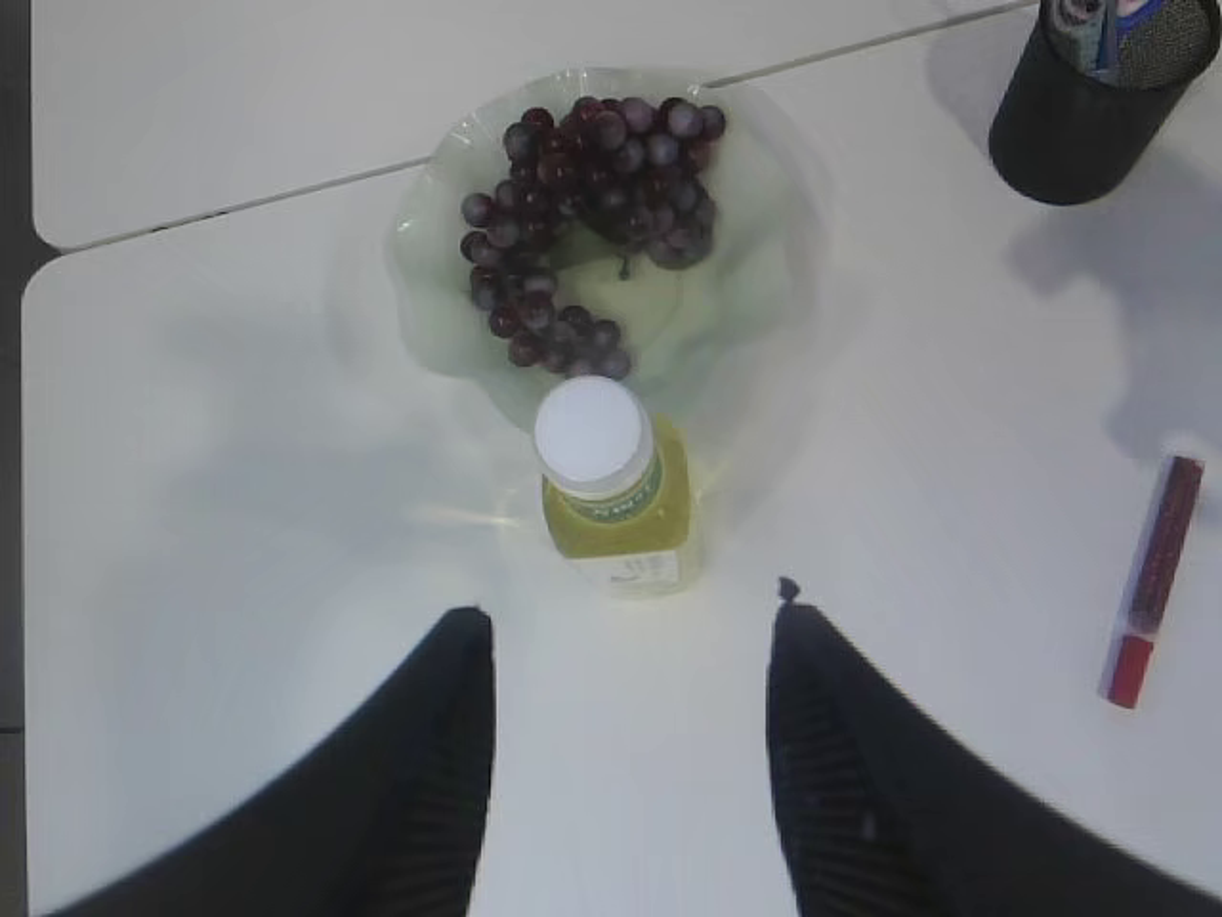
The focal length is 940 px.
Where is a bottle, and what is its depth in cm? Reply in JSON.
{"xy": [617, 488], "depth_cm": 32.4}
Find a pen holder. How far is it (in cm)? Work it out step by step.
Pixel: (1066, 138)
Edges: (1023, 59), (1164, 116)
Span in pixels = √((1164 − 1023)² + (116 − 59)²) = 152 px
Actual span ≈ 7.4 cm
Distance = focal length × actual span ÷ span in pixels = 940 × 7.4 ÷ 152 = 45.8 cm
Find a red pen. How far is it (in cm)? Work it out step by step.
Pixel: (1177, 505)
Edges: (1120, 706), (1189, 459)
Span in pixels = √((1189 − 1120)² + (706 − 459)²) = 256 px
Actual span ≈ 13.2 cm
Distance = focal length × actual span ÷ span in pixels = 940 × 13.2 ÷ 256 = 48.5 cm
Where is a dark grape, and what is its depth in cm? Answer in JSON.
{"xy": [503, 323], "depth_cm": 53.3}
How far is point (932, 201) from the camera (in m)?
0.55
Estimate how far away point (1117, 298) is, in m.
0.52
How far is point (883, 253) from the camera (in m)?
0.55
